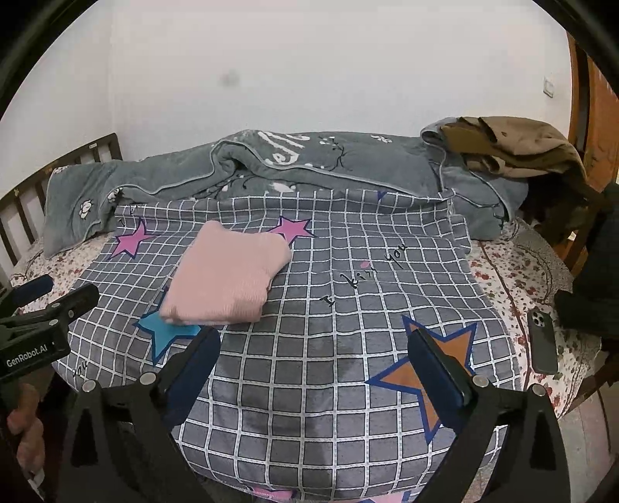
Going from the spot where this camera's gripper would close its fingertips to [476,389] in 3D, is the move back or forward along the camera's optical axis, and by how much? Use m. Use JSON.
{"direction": "back", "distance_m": 0.070}

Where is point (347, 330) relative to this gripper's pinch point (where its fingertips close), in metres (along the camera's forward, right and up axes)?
(0.212, 0.047, -0.062)

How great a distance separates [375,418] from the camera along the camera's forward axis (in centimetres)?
25.1

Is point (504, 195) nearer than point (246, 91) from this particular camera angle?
Yes

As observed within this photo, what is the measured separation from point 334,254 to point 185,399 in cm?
45.3

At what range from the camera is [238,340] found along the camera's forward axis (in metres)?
0.329

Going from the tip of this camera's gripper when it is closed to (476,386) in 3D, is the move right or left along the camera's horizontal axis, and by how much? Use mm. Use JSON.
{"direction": "right", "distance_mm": 55}

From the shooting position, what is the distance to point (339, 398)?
0.270 metres

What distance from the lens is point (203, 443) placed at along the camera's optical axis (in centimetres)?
22.8

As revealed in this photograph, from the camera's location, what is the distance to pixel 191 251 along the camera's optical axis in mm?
424

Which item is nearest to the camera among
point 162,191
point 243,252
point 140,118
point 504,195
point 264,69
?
point 243,252

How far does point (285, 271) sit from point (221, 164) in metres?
0.389

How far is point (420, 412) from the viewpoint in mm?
246

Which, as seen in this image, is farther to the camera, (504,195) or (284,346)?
(504,195)

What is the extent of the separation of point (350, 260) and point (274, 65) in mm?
830

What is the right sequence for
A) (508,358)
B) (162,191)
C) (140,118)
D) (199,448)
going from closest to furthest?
(199,448)
(508,358)
(162,191)
(140,118)

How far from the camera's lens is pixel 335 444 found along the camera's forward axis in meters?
0.236

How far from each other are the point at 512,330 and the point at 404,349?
233 millimetres

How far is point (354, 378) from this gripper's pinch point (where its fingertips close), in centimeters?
20.1

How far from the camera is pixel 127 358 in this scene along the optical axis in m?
0.281

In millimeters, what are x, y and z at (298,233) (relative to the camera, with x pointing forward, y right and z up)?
(572, -39, 72)

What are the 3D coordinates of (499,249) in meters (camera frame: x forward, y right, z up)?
(0.547, 0.543, 0.041)

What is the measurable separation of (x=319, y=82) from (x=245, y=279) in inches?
32.39

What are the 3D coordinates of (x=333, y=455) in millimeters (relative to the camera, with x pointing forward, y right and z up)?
(226, 23, -240)

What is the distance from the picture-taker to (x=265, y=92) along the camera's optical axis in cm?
76.1

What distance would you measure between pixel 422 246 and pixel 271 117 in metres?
0.766

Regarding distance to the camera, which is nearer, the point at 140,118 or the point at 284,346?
the point at 284,346
